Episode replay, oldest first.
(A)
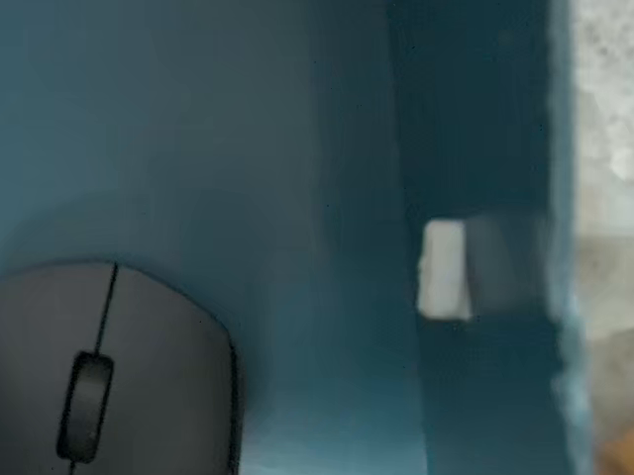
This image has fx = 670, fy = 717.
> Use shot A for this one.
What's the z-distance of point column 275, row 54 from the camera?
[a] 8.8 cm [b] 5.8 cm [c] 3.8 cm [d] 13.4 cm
[d] 13.4 cm
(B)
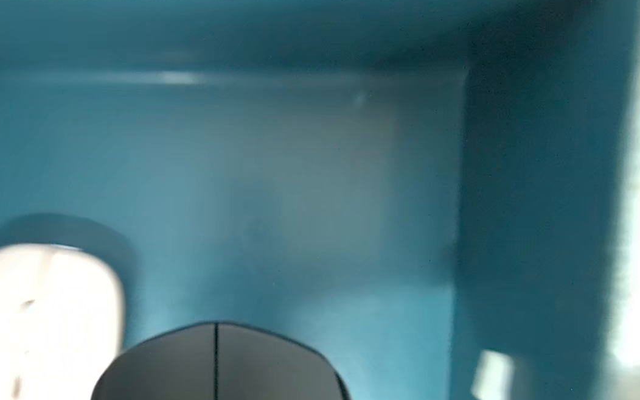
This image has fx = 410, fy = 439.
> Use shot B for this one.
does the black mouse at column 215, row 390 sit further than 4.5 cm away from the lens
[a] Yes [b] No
[a] Yes
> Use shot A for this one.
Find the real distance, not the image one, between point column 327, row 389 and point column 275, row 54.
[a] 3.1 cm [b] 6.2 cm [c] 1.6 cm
[b] 6.2 cm
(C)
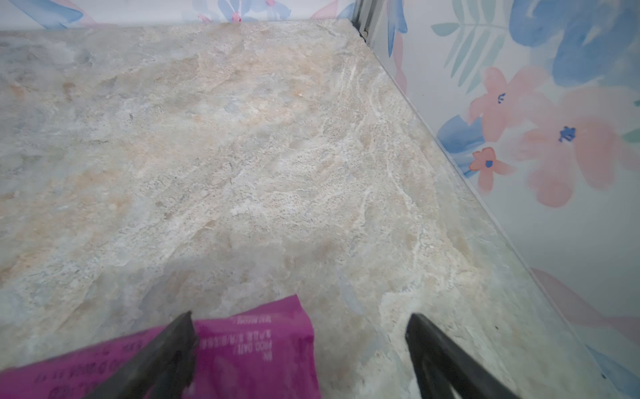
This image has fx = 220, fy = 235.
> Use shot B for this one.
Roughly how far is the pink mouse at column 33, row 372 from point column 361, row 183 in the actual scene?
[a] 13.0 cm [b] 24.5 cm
[a] 13.0 cm
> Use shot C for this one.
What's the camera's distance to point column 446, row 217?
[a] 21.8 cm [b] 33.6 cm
[a] 21.8 cm
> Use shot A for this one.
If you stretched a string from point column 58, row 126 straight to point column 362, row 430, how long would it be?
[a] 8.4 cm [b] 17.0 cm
[a] 8.4 cm
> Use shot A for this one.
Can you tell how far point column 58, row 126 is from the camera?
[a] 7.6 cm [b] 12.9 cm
[b] 12.9 cm
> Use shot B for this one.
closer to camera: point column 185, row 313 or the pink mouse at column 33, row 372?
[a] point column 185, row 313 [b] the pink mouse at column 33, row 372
[b] the pink mouse at column 33, row 372
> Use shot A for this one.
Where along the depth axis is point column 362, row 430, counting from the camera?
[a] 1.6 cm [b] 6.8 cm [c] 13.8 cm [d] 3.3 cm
[c] 13.8 cm
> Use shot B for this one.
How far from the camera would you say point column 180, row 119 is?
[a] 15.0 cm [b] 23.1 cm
[a] 15.0 cm
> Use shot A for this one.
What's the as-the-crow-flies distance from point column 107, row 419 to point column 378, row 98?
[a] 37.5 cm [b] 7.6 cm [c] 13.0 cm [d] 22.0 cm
[b] 7.6 cm
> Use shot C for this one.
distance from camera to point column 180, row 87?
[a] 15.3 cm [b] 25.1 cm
[b] 25.1 cm
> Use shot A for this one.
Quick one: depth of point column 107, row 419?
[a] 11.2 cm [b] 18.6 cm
[a] 11.2 cm
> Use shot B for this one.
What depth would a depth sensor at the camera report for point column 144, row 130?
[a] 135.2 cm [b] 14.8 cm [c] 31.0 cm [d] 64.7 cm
[b] 14.8 cm
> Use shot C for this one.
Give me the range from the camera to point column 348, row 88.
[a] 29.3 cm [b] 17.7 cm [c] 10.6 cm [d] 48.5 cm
[a] 29.3 cm
